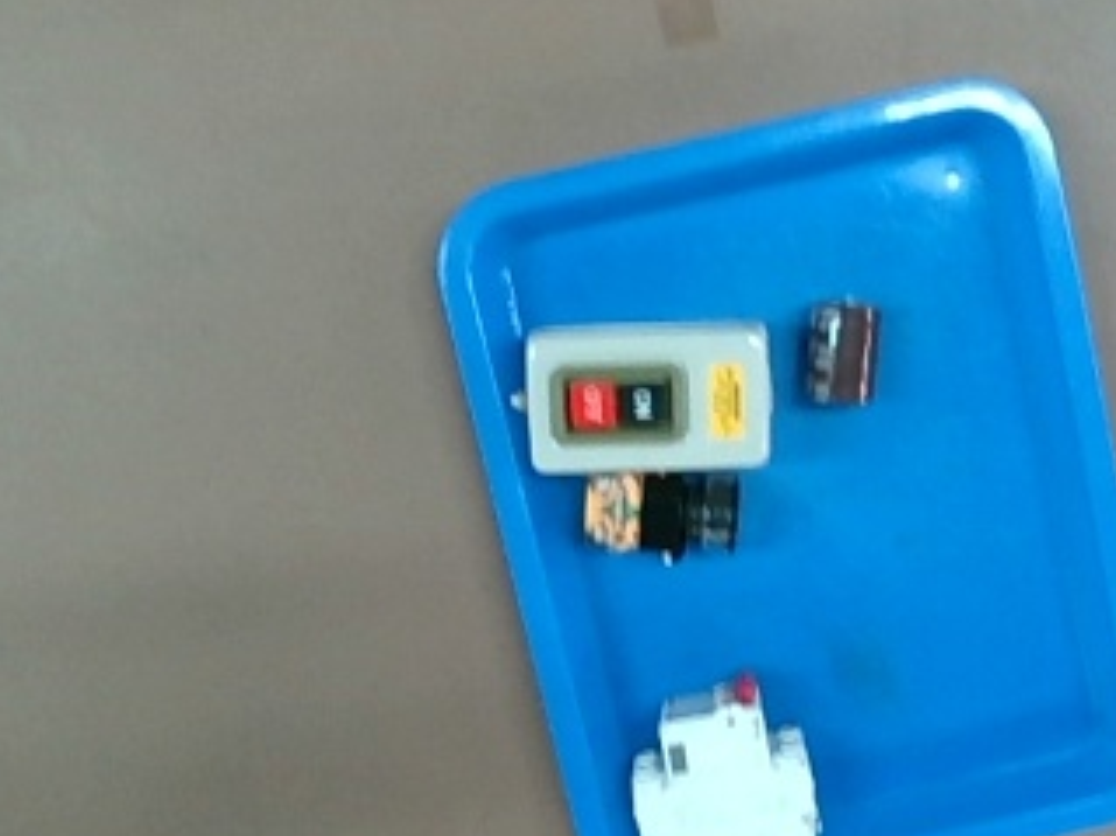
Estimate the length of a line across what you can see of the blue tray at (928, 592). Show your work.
Actual size ≈ 26.3 cm
Edge pixels: (513, 570), (1110, 434)
Apparent size = √((1110 − 513)² + (570 − 434)²) = 612 px
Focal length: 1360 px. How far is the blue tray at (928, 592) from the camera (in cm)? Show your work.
Distance = focal length × actual size ÷ apparent size = 1360 × 26.3 ÷ 612 = 58.4 cm
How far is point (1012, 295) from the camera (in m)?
0.60
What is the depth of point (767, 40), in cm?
58.8
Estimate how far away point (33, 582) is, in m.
0.61
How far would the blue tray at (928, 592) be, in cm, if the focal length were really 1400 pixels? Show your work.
Distance = focal length × actual size ÷ apparent size = 1400 × 26.3 ÷ 612 = 60.2 cm
